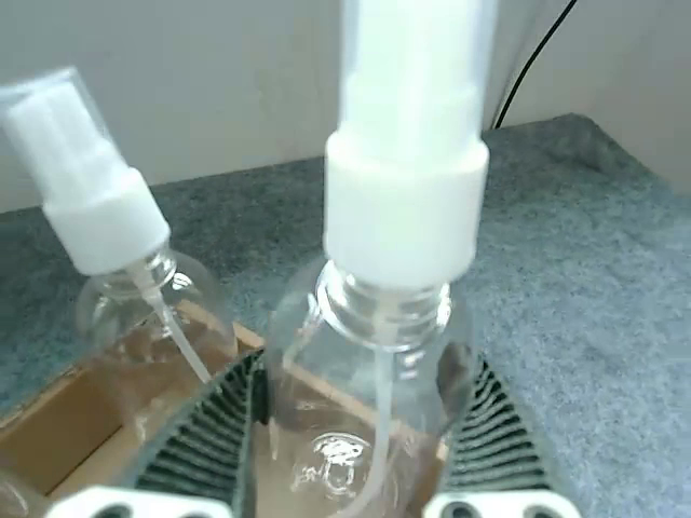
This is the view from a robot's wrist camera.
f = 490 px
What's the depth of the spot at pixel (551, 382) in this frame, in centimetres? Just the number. 23.0
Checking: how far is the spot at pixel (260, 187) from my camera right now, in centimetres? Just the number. 33.0
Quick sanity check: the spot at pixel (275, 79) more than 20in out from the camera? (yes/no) no
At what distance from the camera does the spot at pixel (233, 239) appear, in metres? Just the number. 0.291
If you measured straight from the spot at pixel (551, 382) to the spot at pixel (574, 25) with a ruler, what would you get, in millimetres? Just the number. 291
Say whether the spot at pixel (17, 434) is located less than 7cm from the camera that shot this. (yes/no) no
